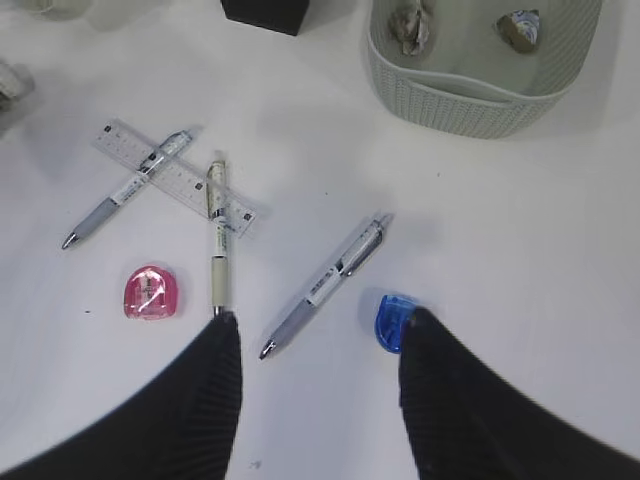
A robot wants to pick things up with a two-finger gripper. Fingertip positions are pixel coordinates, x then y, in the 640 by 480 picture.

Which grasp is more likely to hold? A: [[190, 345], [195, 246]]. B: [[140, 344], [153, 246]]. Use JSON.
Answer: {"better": "B", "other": "misses"}

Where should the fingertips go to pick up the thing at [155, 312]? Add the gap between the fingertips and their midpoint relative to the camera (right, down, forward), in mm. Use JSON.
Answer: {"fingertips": [[118, 294], [190, 292]], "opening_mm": 58, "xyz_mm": [-133, 58, 392]}

